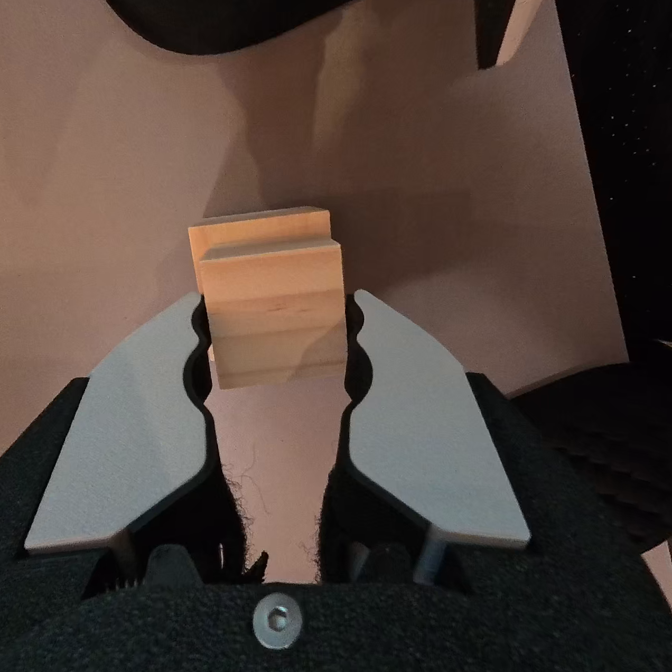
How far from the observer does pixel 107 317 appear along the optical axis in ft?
0.630

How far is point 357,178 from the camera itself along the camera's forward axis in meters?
0.197

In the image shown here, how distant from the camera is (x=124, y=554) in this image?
0.060 m

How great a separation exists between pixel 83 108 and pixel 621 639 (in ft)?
0.720

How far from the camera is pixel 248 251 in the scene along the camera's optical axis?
0.401 ft

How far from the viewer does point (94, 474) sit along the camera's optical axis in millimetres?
68

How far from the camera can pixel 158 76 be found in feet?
0.544

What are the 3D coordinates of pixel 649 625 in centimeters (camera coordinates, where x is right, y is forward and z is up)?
(3.7, 5.9, -3.5)

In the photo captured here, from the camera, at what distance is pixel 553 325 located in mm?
244

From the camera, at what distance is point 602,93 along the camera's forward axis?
0.217 meters

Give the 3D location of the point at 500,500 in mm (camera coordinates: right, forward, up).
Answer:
(25, 72, -26)

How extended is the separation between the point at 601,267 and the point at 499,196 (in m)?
0.069

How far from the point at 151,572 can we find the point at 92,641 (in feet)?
0.034

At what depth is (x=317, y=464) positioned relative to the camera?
24.3 centimetres

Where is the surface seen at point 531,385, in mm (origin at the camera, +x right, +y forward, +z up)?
(105, 254, -27)
